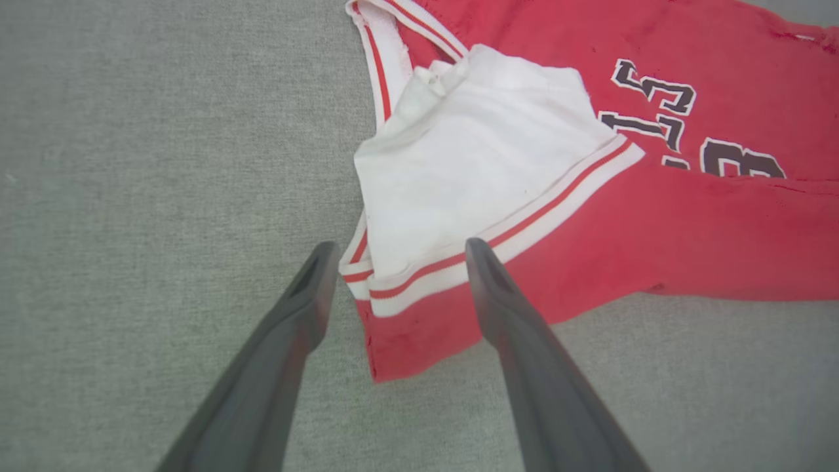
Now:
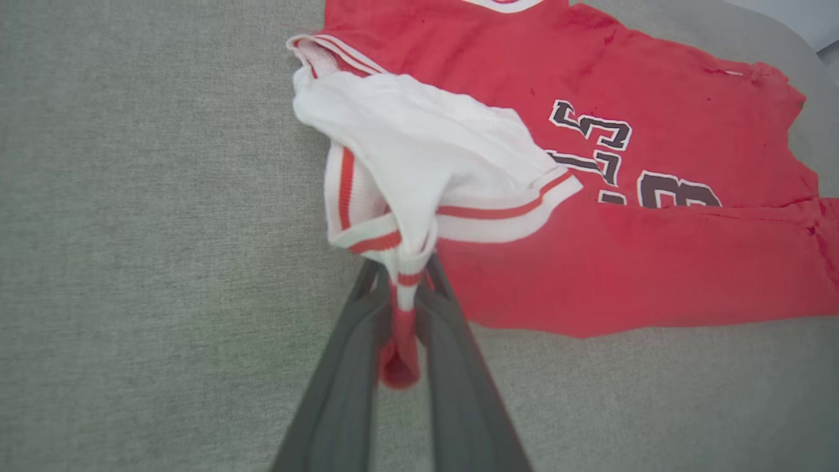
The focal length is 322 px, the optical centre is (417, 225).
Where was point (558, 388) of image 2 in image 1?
[611, 356]
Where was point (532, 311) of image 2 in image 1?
[590, 277]
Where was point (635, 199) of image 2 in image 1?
[698, 167]
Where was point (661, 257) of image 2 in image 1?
[723, 228]
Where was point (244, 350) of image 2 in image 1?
hidden
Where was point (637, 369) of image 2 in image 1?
[692, 342]
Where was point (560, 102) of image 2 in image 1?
[622, 61]
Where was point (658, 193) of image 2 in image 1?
[722, 161]
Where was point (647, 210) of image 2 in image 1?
[711, 177]
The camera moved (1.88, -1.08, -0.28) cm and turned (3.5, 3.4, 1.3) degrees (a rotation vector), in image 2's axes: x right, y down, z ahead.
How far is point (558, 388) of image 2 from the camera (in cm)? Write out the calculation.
Match in image 1: (611, 356)
Lens distortion: small
With the camera's turn undone = (611, 356) rotated by (-3.5, -3.4, -1.3) degrees = (594, 370)
Shift in x = 594 - 558 = 36 px
Pixels from centre = 594 - 417 = 177 px
Depth = (focal length · move right - pixels from centre · move ahead) / shift = (322 · 1.88 - 177 · (-0.28)) / 36 = (605.36 - (-49.56)) / 36 = 654.92 / 36 = 18.2 cm
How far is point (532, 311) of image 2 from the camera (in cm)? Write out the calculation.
Match in image 1: (590, 277)
Lens distortion: small
With the camera's turn undone = (590, 277) rotated by (-3.5, -3.4, -1.3) degrees = (569, 292)
Shift in x = 569 - 532 = 37 px
Pixels from centre = 569 - 417 = 152 px
Depth = (focal length · move right - pixels from centre · move ahead) / shift = (322 · 1.88 - 152 · (-0.28)) / 37 = (605.36 - (-42.56)) / 37 = 647.92 / 37 = 17.5 cm
